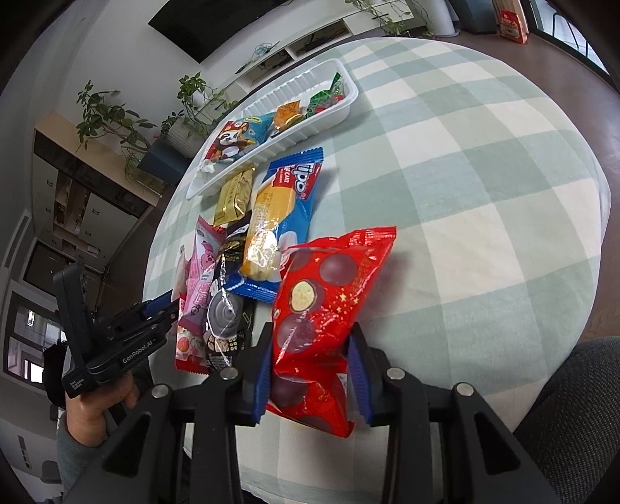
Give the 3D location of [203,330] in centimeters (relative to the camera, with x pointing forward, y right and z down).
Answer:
(18.2, -9.1, 5.2)

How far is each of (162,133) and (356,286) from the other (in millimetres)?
2403

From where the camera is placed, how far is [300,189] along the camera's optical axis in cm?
18.1

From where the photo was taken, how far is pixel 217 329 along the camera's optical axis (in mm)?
172

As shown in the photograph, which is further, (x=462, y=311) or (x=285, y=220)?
(x=285, y=220)

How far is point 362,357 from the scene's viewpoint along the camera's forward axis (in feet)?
0.278

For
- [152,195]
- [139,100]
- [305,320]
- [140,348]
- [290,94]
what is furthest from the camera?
[152,195]

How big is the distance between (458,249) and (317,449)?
15.0cm

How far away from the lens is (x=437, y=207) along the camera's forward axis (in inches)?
5.44

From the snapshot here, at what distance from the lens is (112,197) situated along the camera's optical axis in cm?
221.7

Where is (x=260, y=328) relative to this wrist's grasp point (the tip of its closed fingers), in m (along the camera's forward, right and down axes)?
(0.051, -0.041, 0.010)

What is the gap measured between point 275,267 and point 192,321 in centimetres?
9.4

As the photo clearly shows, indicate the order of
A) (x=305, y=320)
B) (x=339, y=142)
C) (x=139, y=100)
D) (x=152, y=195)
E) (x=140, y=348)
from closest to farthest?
(x=305, y=320) → (x=140, y=348) → (x=339, y=142) → (x=139, y=100) → (x=152, y=195)

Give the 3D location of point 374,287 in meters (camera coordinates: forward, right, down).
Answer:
(0.143, 0.039, 0.011)

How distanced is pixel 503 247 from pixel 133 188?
3254 millimetres

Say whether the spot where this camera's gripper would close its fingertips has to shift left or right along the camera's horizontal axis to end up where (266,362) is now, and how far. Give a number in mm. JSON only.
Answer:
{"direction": "left", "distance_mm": 19}

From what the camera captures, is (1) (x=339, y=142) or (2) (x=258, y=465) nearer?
(2) (x=258, y=465)

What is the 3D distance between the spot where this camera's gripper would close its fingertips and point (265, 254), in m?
0.067

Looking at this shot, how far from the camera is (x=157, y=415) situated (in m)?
0.050

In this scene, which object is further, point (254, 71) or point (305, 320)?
point (254, 71)

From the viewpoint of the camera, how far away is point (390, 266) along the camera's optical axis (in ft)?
0.467

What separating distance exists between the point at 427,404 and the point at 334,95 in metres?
0.294

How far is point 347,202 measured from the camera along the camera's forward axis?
0.181 m

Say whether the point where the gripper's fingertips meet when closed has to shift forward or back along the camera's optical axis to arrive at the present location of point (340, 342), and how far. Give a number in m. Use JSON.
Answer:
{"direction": "back", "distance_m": 0.029}

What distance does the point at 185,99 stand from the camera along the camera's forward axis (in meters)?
1.446

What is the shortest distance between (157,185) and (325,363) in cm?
315.9

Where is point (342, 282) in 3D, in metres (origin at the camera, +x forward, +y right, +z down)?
(0.109, 0.014, 0.006)
